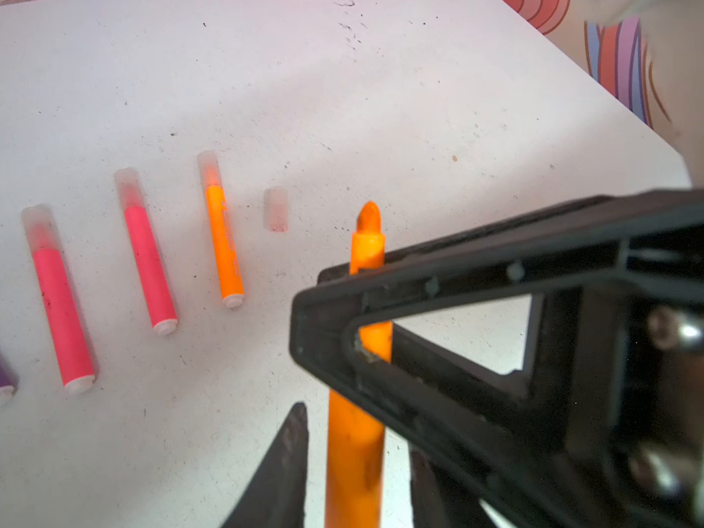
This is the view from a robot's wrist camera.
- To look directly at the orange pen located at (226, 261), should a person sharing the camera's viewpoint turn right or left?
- left
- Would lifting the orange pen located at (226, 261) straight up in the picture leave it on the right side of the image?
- no
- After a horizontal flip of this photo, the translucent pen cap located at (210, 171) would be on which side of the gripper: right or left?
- right
